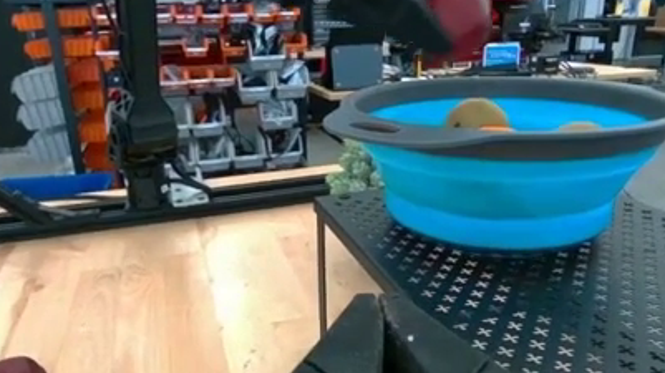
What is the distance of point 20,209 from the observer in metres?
0.696

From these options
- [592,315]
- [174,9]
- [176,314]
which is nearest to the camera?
[592,315]

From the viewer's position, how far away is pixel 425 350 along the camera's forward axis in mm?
76

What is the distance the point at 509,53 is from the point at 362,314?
2894 mm

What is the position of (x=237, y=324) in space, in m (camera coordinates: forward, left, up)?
(0.499, 0.090, -0.131)

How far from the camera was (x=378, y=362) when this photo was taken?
7.3cm

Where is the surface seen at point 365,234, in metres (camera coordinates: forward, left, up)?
(0.354, -0.022, -0.032)

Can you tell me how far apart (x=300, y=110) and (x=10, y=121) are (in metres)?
2.380

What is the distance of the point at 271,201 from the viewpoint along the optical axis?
0.798m

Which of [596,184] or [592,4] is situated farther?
[592,4]

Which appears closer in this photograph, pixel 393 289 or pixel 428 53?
pixel 393 289

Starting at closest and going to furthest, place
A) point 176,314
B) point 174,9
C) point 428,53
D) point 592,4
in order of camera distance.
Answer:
1. point 428,53
2. point 176,314
3. point 174,9
4. point 592,4

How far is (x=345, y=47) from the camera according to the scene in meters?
2.365

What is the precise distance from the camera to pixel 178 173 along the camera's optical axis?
31.12 inches

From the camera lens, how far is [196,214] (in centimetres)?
76.5

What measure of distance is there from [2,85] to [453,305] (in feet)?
13.421

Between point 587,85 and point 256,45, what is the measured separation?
207.4 centimetres

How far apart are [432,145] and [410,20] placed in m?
0.113

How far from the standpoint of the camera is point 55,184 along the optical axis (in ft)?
7.579

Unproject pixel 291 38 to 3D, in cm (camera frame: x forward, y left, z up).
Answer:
(240.1, 18.4, 64.4)

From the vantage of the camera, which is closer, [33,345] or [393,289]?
[393,289]

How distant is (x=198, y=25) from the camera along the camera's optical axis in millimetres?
2288

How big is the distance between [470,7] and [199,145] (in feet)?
7.093
